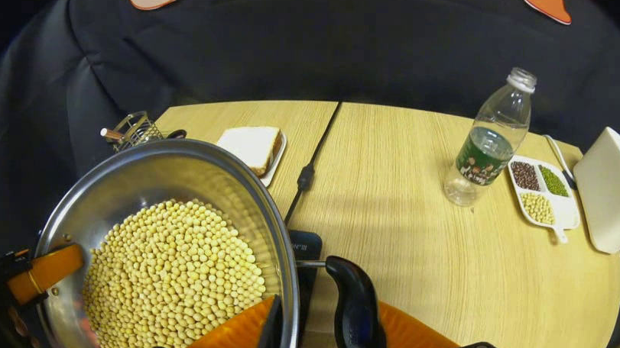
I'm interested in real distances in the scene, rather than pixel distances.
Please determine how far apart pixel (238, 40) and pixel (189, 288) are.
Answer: 609 mm
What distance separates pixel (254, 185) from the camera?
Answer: 148 mm
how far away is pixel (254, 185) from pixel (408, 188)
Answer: 273 mm
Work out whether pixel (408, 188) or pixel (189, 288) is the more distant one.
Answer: pixel (408, 188)
